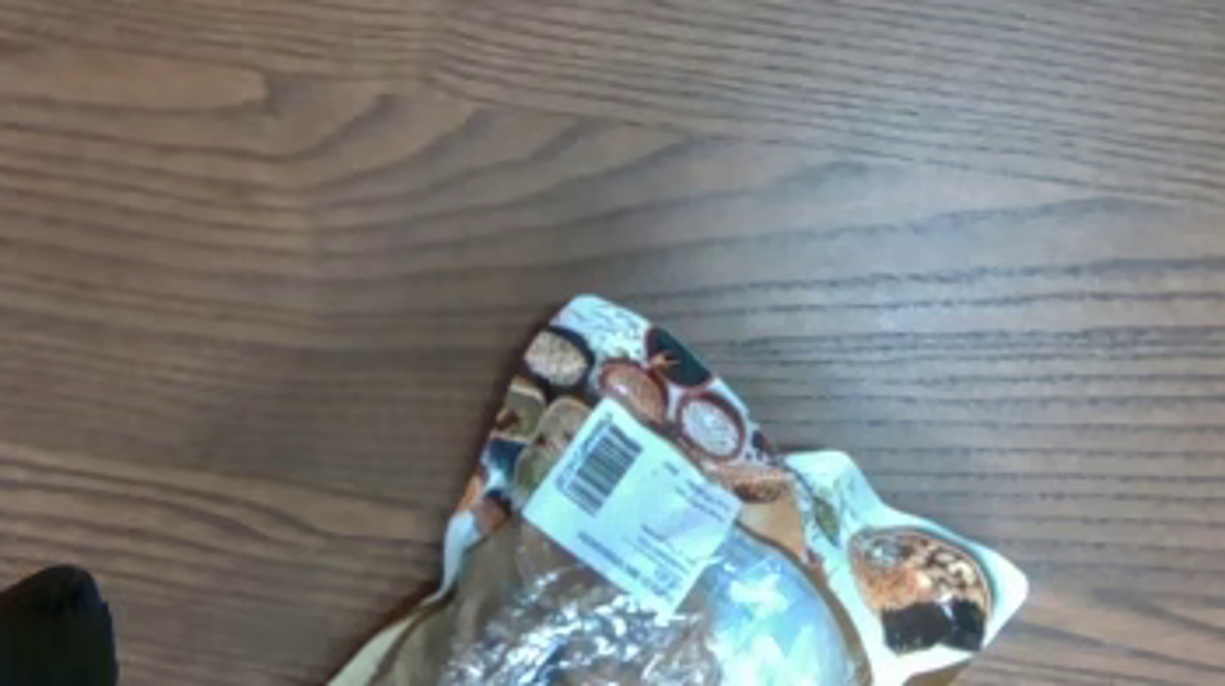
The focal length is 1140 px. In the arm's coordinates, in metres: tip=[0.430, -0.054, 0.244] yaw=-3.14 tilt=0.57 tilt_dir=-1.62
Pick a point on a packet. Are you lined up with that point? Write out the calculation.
Packet: pixel (694, 631)
Where the gripper would land: (665, 445)
Offset right in the picture ≈ 0.009 m
Offset up in the picture ≈ -0.050 m
Picture right, in the arm's axes = (cos(yaw), sin(yaw)) = (cos(-3.14), sin(-3.14)) = (-1.000, -0.002)
Picture up, in the arm's axes = (-sin(yaw), cos(yaw)) = (0.002, -1.000)
Move = offset right · picture right + offset up · picture up = 0.009 · (-1.000, -0.002) + (-0.050) · (0.002, -1.000) = (-0.009, 0.050) m
New position = tip + move = (0.430, -0.054) + (-0.009, 0.050) = (0.421, -0.004) m
Distance to move = √((-0.009)² + 0.050²) = 0.051 m
Lined up (within 0.02 m)? 0.051 ≥ 0.02, so no
